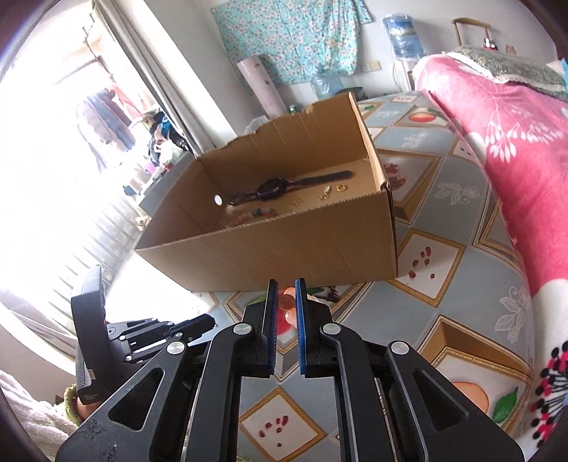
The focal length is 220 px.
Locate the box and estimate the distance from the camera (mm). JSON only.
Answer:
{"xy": [284, 249], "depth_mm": 166}

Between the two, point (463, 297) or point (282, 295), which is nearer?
point (463, 297)

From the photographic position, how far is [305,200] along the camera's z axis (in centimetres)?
31.5

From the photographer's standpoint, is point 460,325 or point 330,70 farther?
point 330,70

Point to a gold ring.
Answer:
(342,187)

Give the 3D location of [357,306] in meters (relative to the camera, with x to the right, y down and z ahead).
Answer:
(0.062, 0.068, 0.188)

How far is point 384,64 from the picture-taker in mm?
1329

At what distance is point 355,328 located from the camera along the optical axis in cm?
17.6

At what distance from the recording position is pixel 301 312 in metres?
0.092

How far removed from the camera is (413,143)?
28.6 centimetres

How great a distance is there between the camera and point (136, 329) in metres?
0.185

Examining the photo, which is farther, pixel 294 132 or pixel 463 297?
pixel 294 132

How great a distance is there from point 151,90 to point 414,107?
190.5cm

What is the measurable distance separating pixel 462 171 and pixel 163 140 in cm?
220.7

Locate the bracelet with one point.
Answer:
(287,302)

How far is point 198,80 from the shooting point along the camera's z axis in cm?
130.2

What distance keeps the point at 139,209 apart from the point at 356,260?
8.339 ft

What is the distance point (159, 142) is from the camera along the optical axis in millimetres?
1692

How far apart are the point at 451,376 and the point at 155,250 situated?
30.5 cm

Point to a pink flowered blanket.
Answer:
(515,142)

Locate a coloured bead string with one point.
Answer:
(261, 213)

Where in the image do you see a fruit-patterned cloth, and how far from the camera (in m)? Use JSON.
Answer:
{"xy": [426, 220], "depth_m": 0.202}

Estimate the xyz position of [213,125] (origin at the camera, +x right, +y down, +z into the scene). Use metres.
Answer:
(-0.670, -0.939, 1.648)
